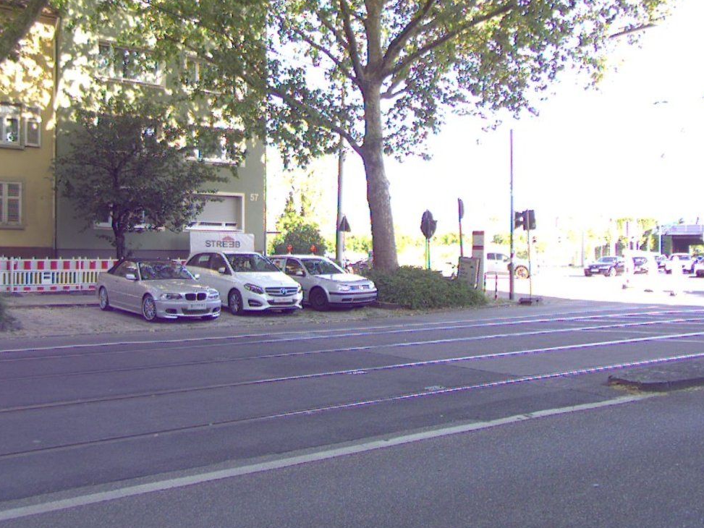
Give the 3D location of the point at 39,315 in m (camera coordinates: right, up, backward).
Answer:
(-6.77, -1.09, -14.66)

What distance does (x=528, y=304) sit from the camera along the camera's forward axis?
20.4 metres

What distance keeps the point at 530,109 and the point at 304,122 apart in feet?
34.7

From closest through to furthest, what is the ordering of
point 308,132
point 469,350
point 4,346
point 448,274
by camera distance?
point 4,346, point 469,350, point 308,132, point 448,274

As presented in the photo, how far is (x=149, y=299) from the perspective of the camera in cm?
1540

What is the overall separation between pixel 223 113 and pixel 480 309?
1206 centimetres

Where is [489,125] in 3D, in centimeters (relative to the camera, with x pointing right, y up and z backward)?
(495, 493, -2741)

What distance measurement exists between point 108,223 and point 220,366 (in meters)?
21.0

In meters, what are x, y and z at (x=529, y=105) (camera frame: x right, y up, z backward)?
(6.35, 5.59, -27.34)

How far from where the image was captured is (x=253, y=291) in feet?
56.6

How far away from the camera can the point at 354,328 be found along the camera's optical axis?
13102 millimetres

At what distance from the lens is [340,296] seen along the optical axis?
62.8 ft

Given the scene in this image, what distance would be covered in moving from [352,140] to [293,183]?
4288 cm

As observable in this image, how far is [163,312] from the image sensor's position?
50.9 feet

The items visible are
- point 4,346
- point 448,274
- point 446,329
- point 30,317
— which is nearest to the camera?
point 4,346

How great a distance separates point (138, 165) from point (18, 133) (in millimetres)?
5656

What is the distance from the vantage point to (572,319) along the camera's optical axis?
1594 cm

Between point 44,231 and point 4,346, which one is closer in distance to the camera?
point 4,346

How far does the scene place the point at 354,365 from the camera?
28.7 ft

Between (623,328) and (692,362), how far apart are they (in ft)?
16.2

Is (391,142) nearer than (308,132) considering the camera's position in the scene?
No

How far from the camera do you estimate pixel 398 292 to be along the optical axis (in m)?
20.5
